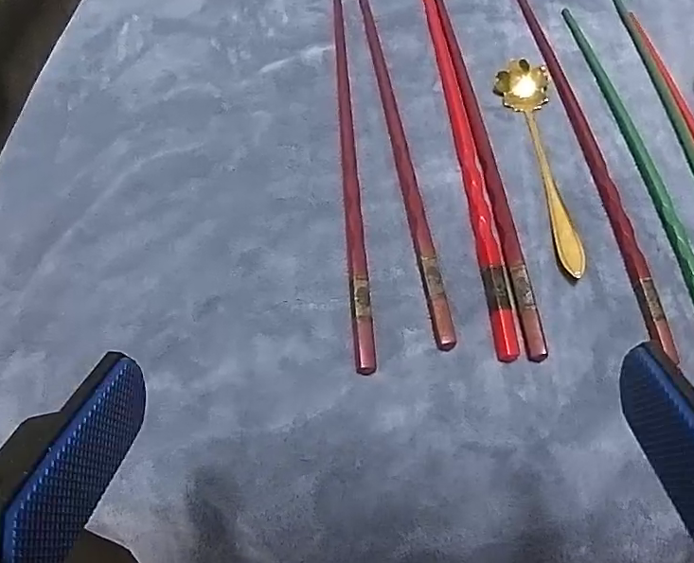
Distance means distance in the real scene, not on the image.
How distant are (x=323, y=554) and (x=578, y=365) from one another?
12.2 cm

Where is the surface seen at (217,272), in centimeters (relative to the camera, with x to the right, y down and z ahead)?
(-5.7, -0.3, 25.4)

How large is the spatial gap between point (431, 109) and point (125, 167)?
161mm

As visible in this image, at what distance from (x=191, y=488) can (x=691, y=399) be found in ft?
0.61

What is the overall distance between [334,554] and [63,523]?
0.14 metres

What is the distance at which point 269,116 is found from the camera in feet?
0.94

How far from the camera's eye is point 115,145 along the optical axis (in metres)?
0.29

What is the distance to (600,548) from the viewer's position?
188 millimetres

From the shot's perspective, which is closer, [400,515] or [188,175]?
[400,515]

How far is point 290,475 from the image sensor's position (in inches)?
8.44

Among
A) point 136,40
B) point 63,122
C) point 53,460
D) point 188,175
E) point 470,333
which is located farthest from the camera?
point 136,40

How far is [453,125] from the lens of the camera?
10.59 inches

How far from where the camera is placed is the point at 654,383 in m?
0.10

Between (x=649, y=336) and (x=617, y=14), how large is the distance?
0.669ft

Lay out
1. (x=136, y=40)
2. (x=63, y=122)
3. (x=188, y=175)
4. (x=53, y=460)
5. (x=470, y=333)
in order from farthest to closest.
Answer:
(x=136, y=40), (x=63, y=122), (x=188, y=175), (x=470, y=333), (x=53, y=460)

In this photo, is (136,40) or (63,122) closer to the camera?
(63,122)

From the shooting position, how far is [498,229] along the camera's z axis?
24.6cm

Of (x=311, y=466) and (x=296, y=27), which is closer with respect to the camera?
(x=311, y=466)

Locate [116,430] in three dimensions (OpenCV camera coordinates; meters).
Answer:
(-0.044, 0.030, 0.105)

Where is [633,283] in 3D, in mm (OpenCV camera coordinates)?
(121, 4, 226)

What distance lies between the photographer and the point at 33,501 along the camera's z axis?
0.07 m

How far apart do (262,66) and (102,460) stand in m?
0.26

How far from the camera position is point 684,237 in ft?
0.75
